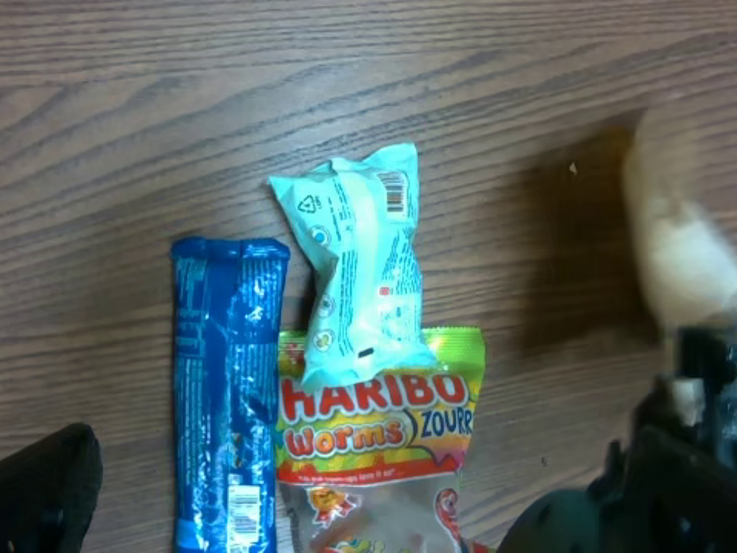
Input: Estimate the distance from the fingertips to the white label @ (x=241, y=493). (Unit: millimetres) Tell me briefly.
Output: Looks like 205 millimetres.
Input: Estimate the distance from the fingertips to the packet @ (x=350, y=201). (Unit: millimetres) Tell me briefly.
Output: Looks like 174 millimetres.
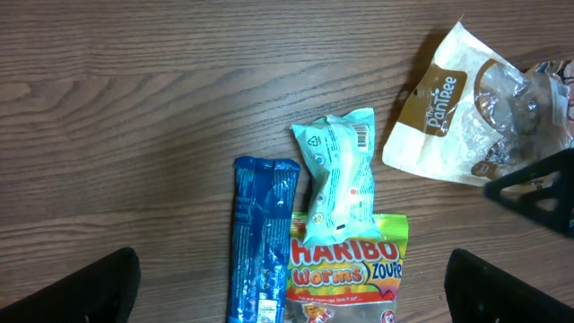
Input: Estimate the distance from the fingertips to the white label @ (x=559, y=89). (Unit: millimetres) Tell me briefly.
Output: Looks like 335 millimetres.
Input: Estimate the distance from the fingertips to the packet @ (x=335, y=139). (Unit: millimetres) Tell me briefly.
Output: Looks like 179 millimetres.
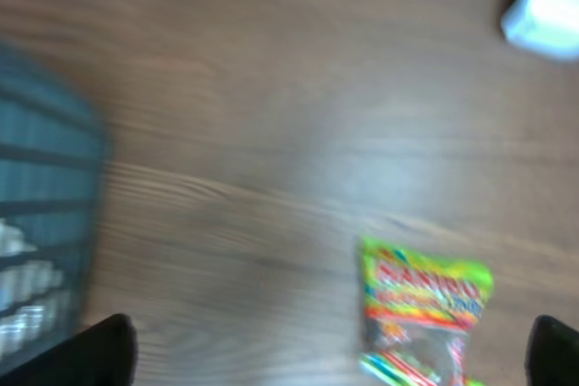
Input: Estimate the distance from the fingertips to the packet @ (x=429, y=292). (Unit: millimetres) Tell me briefly.
Output: Looks like 365 millimetres.
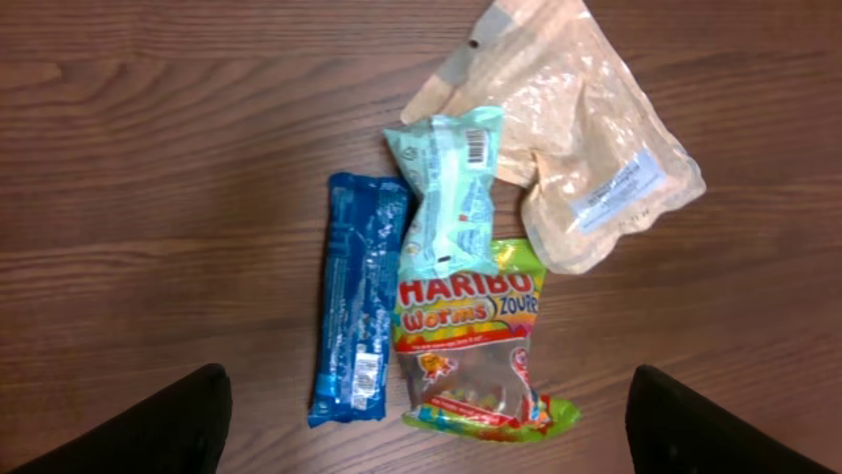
Input: Estimate the distance from the fingertips to the pale blue packet @ (x=445, y=146). (Unit: millimetres) Tell me briefly.
Output: Looks like 218 millimetres.
